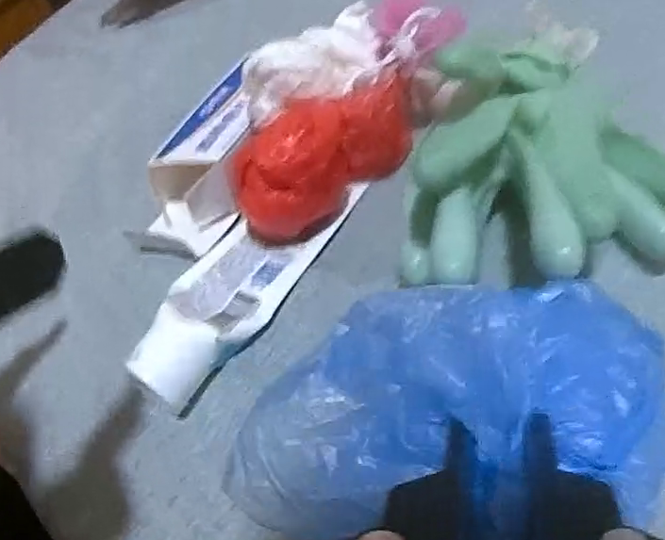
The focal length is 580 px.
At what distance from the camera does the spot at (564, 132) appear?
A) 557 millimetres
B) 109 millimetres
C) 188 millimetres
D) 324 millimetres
C
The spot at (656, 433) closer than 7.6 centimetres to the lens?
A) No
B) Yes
A
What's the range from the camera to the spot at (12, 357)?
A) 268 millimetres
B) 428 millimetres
A
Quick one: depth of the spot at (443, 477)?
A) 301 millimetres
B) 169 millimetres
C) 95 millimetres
C
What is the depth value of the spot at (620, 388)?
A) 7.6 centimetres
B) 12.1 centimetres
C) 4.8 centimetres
B
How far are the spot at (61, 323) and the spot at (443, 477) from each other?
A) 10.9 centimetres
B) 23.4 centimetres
B
